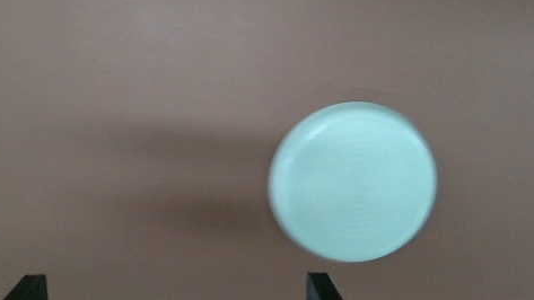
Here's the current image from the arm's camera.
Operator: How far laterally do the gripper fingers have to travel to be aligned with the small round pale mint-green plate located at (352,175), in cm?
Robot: In the left-right direction, the small round pale mint-green plate located at (352,175) is displaced from the claw by 16.5 cm to the right.
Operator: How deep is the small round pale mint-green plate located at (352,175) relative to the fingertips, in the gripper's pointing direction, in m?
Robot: In the pointing direction, the distance still to close between the jaws and the small round pale mint-green plate located at (352,175) is 0.292 m.
